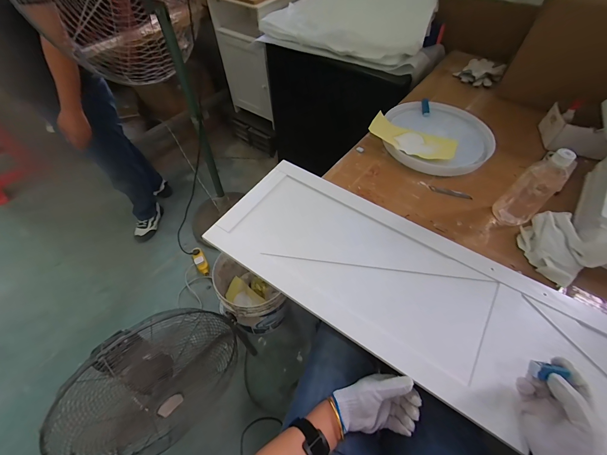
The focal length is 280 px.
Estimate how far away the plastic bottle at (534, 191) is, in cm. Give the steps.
Edge pixels: (498, 222), (573, 151)
True size ≈ 22.0 cm
Size in the image = √((573 - 498)² + (222 - 151)²) = 103 px
Depth = focal length × true size / size in the image = 280 × 22.0 / 103 = 59.8 cm
